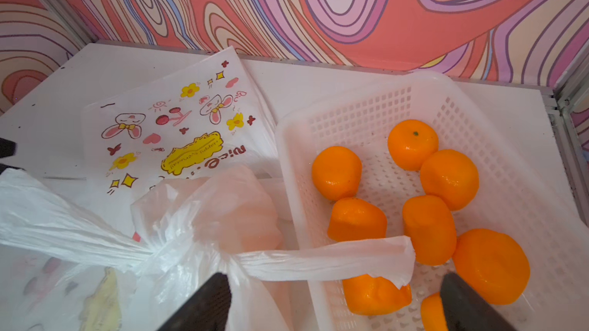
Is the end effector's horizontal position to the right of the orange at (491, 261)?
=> No
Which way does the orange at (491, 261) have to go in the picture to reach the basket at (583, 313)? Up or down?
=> down
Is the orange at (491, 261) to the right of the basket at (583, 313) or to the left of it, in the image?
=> left
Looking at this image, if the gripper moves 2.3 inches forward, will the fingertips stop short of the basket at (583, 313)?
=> Yes
